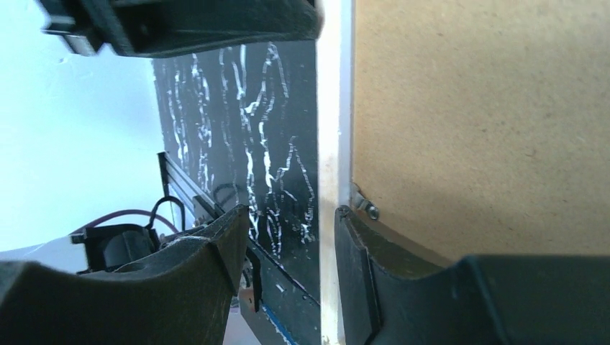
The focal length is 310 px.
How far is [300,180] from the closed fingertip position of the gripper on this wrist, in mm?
67

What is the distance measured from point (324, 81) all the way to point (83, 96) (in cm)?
53.0

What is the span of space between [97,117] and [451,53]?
0.59m

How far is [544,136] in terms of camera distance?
85 millimetres

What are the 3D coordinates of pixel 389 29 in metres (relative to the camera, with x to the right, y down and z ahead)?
(0.032, -0.057, 0.120)

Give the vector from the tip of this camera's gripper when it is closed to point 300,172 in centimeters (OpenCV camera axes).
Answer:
(0.4, -2.0, 6.3)

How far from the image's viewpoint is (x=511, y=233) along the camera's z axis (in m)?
0.10

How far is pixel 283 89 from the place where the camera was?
0.21m

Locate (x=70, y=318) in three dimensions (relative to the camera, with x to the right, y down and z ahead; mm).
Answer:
(-31, 19, 40)

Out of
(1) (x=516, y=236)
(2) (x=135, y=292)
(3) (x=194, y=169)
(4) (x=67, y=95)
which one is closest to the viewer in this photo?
(2) (x=135, y=292)

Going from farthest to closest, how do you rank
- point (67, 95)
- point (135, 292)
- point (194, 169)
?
point (67, 95)
point (194, 169)
point (135, 292)

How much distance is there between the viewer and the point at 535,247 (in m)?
0.09

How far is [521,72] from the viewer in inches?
3.43

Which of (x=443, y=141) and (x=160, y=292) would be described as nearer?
(x=160, y=292)

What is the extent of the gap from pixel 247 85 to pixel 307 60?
8.7 centimetres

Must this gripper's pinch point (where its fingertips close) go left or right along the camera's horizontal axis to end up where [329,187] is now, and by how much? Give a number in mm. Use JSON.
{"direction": "right", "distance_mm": 21}

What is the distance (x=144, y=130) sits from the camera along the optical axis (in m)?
0.58

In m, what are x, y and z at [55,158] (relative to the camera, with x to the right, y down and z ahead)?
(-0.417, -0.029, 0.513)

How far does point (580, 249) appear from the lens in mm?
84

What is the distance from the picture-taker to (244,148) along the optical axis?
280mm

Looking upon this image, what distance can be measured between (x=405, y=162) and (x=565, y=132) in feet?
0.17

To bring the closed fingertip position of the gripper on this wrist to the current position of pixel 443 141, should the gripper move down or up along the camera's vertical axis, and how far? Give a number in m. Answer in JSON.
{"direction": "up", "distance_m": 0.030}

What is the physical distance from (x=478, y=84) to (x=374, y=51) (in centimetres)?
4.6

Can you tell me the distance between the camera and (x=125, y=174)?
23.06 inches

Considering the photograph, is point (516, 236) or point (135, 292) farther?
point (516, 236)

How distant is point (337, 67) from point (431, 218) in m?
0.08

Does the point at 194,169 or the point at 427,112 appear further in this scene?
the point at 194,169
